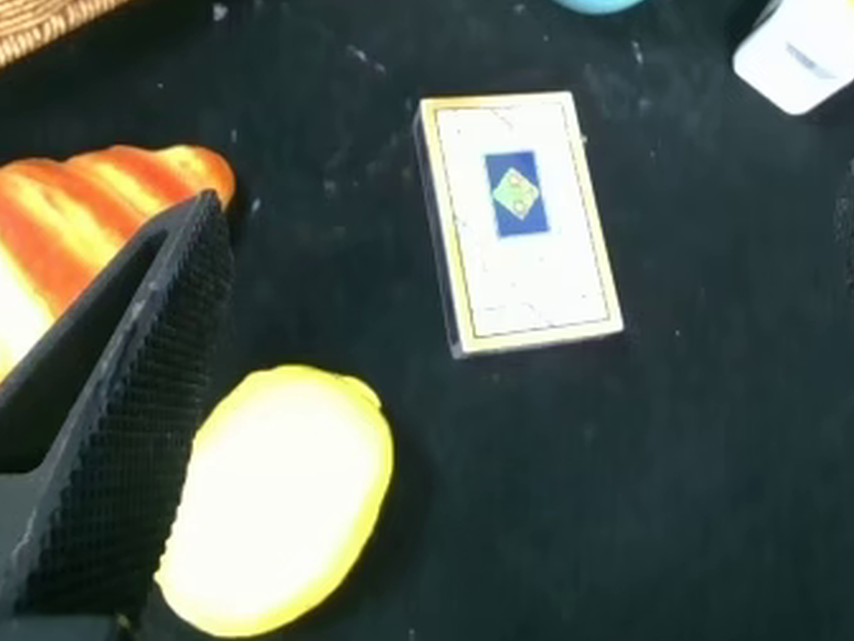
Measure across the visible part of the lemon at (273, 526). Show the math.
True size ≈ 7.3 cm
Edge pixels: (242, 637), (318, 370)
Size in the image = √((318 - 242)² + (637 - 370)²) = 278 px
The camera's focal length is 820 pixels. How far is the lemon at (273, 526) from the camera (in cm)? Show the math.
Depth = focal length × true size / size in the image = 820 × 7.3 / 278 = 21.5 cm
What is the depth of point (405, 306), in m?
0.30
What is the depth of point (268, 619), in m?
0.22
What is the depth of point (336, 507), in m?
0.23
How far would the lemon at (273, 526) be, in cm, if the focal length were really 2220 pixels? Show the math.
Depth = focal length × true size / size in the image = 2220 × 7.3 / 278 = 58.3 cm
